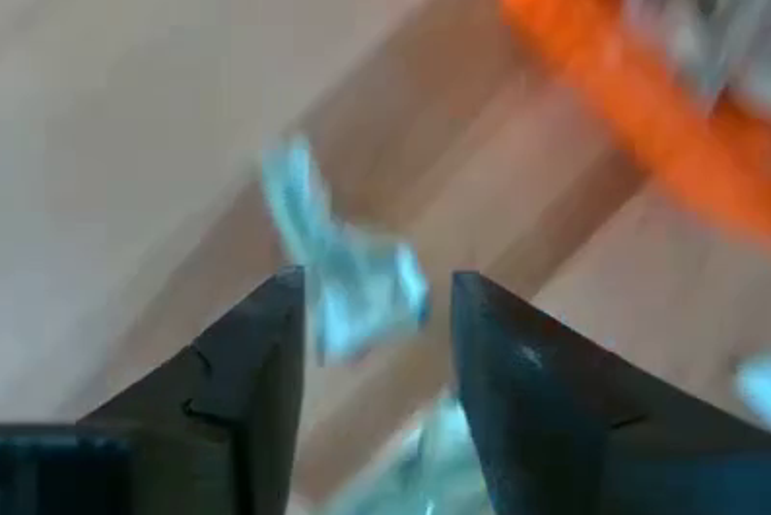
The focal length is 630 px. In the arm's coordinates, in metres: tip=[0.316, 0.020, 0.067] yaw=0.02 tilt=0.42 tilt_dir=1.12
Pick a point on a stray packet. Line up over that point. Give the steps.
Stray packet: at (360, 267)
Spot straight below the gripper: (316, 269)
Error right in the image ≈ 0.013 m
Error up in the image ≈ 0.000 m
Image right, in the arm's axes = (cos(yaw), sin(yaw)) = (cos(0.02), sin(0.02)) = (1.000, 0.020)
Image up, in the arm's axes = (-sin(yaw), cos(yaw)) = (-0.020, 1.000)
Move = error right × image right + error up × image up = 0.013 × (1.000, 0.020) + 0.000 × (-0.020, 1.000) = (0.013, 0.000) m
New position = tip + move = (0.316, 0.020) + (0.013, 0.000) = (0.329, 0.020) m
Distance to move = √(0.013² + 0.000²) = 0.013 m
Lined up before the move (within 0.02 m)? 0.013 < 0.02, so yes
